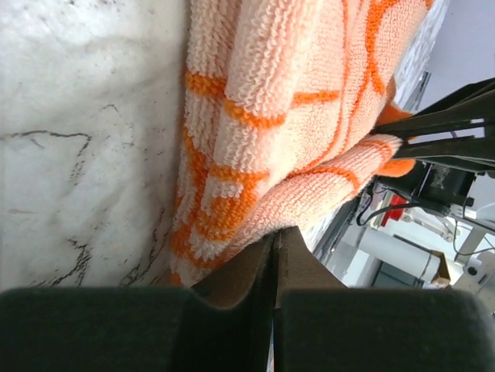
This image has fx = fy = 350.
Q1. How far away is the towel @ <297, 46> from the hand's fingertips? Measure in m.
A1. 0.086

